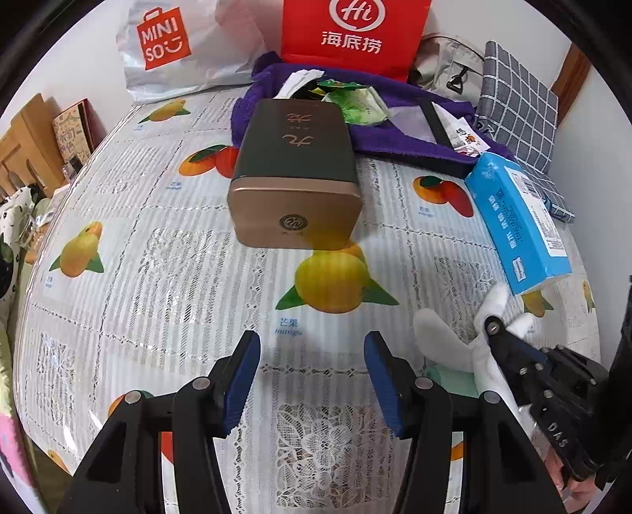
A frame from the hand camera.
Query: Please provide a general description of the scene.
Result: A table covered with a fruit-patterned cloth holds a dark green and bronze-coloured box, a blue and white package, and a purple fabric container filled with assorted packets. A red bag and a white bag stand towards the back, beside a grey checked cloth. Black gripper jaws with blue pads extend into the foreground, and a white-gloved hand is visible near another black device on the right.
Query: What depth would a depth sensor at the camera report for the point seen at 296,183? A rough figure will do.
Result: 13 cm
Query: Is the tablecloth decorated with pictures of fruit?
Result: Yes, it is.
